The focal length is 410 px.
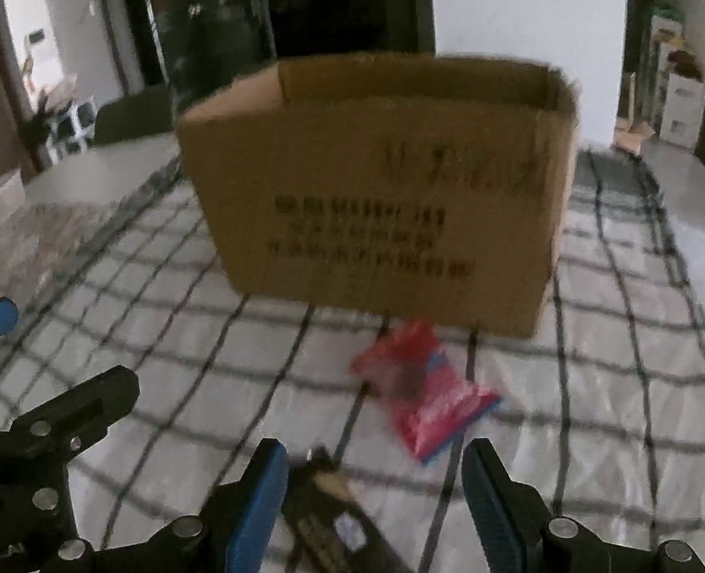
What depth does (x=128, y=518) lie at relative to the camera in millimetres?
187

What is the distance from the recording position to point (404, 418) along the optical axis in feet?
0.68

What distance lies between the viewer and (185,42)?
159.7 cm

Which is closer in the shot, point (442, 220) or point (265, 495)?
point (265, 495)

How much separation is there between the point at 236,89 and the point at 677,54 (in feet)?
12.18

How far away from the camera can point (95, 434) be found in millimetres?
107

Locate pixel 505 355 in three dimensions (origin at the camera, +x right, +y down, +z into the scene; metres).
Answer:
(0.096, 0.042, 0.245)

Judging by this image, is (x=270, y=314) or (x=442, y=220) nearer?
(x=442, y=220)

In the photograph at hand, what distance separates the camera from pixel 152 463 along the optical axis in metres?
0.22

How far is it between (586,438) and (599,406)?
0.081 ft

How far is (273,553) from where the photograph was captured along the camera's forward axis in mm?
169

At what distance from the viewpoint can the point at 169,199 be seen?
517 mm

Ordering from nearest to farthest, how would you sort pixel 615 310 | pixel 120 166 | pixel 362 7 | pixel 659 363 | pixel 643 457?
pixel 643 457
pixel 659 363
pixel 615 310
pixel 120 166
pixel 362 7

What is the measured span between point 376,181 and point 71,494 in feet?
0.89

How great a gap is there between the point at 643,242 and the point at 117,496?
46.5cm

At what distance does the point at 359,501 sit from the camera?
187 mm

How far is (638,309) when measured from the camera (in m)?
0.26

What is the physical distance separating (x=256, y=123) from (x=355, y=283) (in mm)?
119

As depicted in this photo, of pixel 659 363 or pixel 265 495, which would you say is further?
pixel 659 363

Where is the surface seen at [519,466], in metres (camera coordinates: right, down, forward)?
(0.086, 0.092, 0.187)

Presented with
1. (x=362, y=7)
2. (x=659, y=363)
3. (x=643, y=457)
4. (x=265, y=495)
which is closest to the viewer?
(x=265, y=495)

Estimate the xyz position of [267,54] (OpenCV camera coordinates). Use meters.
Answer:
(-0.362, -0.976, 1.516)

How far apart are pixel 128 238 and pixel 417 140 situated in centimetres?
40.2
